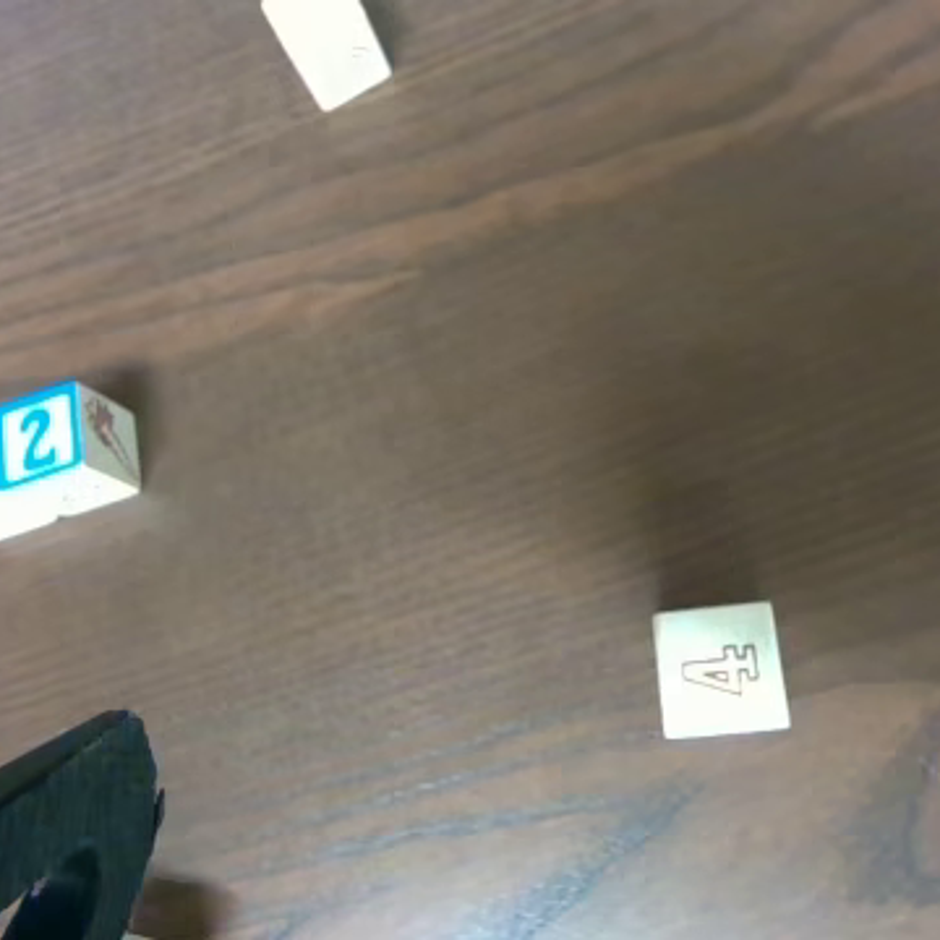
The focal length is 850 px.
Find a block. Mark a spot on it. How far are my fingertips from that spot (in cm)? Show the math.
Where the fingertips would meet: pixel (551, 777), depth ≈ 9.5 cm
Block: pixel (714, 641), depth ≈ 20.6 cm
Ahead = object depth - fingertip depth = 20.6 - 9.5 = 11.1 cm
Right of the fingertips ≈ 3.9 cm
Down from the fingertips ≈ 0.8 cm
Distance = sqrt(ahead^2 + right^2 + down^2) = sqrt(11.1^2 + 3.9^2 + 0.8^2) = 11.8 cm
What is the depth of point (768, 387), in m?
0.255
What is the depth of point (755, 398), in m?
0.255
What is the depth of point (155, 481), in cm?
28.0
